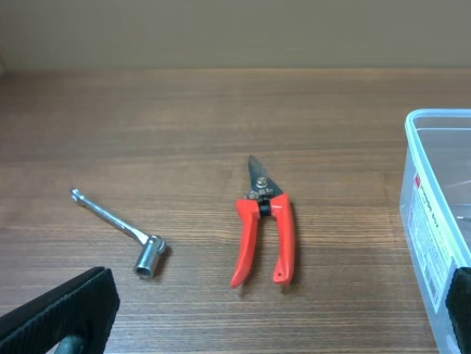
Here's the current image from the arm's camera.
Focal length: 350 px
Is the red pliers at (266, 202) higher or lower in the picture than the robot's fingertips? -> In the picture, the red pliers at (266, 202) appears higher than the robot's fingertips.
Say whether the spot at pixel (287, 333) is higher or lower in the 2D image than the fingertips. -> In the 2D image, the spot at pixel (287, 333) appears lower than the fingertips.
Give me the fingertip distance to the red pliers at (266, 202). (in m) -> About 0.244 meters straight-line.
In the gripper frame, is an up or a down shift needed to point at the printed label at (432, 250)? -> You'd move down.
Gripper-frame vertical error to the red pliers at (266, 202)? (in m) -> Move the gripper 0.113 meters down.
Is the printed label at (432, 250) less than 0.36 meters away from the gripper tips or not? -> yes
